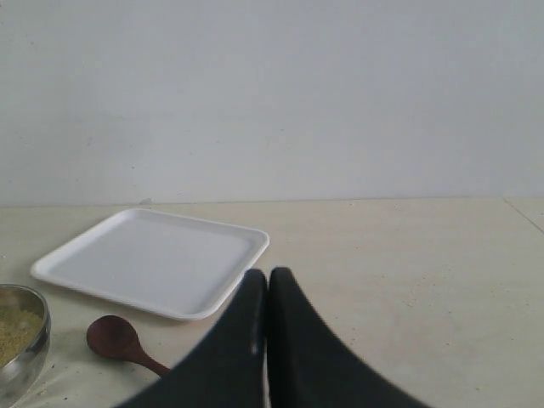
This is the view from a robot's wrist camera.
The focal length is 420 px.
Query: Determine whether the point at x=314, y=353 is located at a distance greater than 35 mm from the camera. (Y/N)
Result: Y
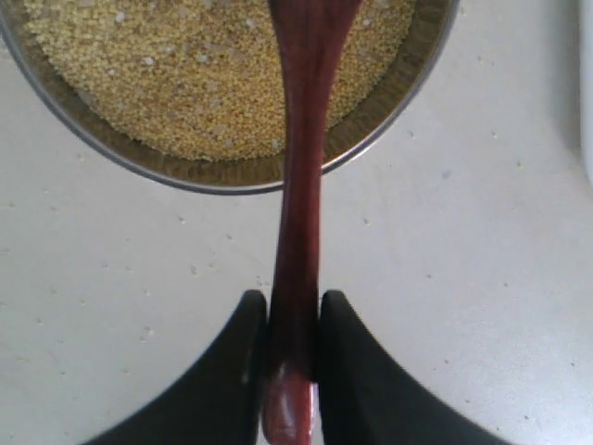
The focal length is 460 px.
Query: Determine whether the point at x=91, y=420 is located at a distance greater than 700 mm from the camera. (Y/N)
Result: N
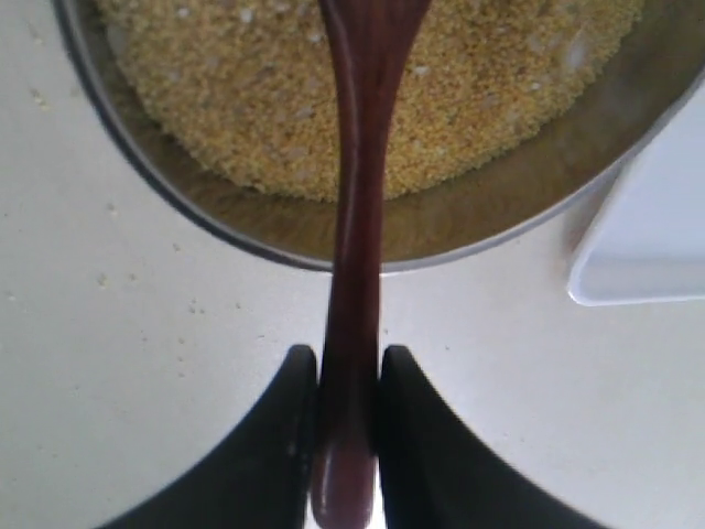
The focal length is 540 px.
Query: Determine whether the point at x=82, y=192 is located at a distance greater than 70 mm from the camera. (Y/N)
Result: Y
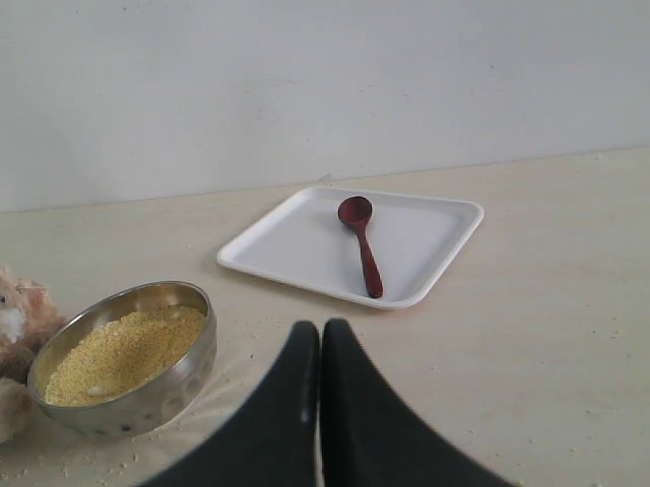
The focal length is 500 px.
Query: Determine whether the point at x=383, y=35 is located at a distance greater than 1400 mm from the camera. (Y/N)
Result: N
